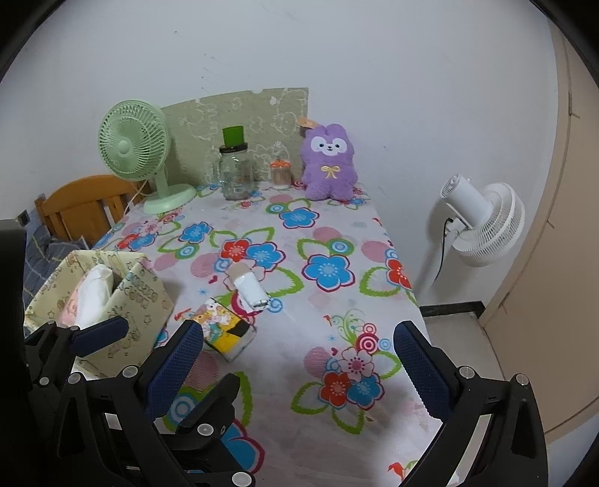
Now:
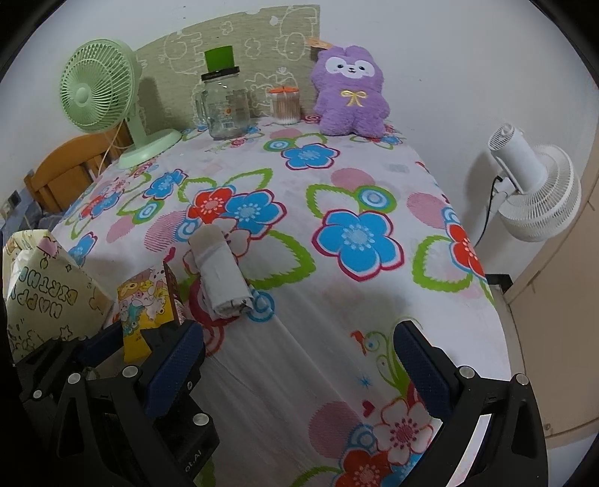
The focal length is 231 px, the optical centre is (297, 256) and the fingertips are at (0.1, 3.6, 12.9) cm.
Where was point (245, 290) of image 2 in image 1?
[266, 296]
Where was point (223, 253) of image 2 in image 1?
[252, 278]
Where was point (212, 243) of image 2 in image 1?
[244, 273]
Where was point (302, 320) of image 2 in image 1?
[297, 310]
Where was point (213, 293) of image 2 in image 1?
[249, 298]
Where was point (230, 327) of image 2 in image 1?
[258, 316]
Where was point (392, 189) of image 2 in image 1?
[352, 240]
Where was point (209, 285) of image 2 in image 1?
[245, 295]
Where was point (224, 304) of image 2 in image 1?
[256, 302]
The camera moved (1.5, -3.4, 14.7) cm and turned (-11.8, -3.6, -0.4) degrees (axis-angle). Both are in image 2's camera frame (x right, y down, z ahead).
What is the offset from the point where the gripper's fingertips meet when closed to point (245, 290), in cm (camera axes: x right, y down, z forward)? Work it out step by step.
Match in image 1: (266, 296)
Lens distortion: small
Without the rotation = (266, 296) rotated by (11.8, 3.6, 0.4) degrees = (281, 248)
Disparity in y = 248 − 290 = -42 px
Pixels from centre = 248 − 256 = -8 px
Depth = (focal length × move down − pixels from centre × move ahead) / disparity = (231 × (-3.4) − (-8) × 14.7) / (-42) = (-785.4 − (-117.6)) / (-42) = -667.8 / (-42) = 15.9 cm
Right of the camera = (x − centre x) × depth / focal length = (245 − 297) × 15.9 / 231 = -3.6 cm
Down from the camera = (y − centre y) × depth / focal length = (290 − 256) × 15.9 / 231 = 2.3 cm
Offset = (right, down, depth) − fingertips = (-3.6, 2.3, 15.9) − (0.1, 3.6, 12.9) = (-3.7, -1.3, 3.0) cm
Between the fingers? no
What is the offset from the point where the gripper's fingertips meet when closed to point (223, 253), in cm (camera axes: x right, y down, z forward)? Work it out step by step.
Match in image 1: (252, 278)
Lens distortion: small
Without the rotation = (252, 278) rotated by (11.8, 3.6, 0.4) degrees = (267, 230)
Disparity in x = 267 − 223 = 44 px
Pixels from centre = 267 − 297 = -30 px
Depth = (focal length × move right − pixels from centre × move ahead) / disparity = (231 × 1.5 − (-30) × 14.7) / 44 = (346.5 − (-441)) / 44 = 787.5 / 44 = 17.9 cm
Right of the camera ≈ -6.0 cm
Down from the camera ≈ -0.2 cm
Offset = (right, down, depth) − fingertips = (-6.0, -0.2, 17.9) − (0.1, 3.6, 12.9) = (-6.1, -3.8, 5.0) cm
Between the fingers? no
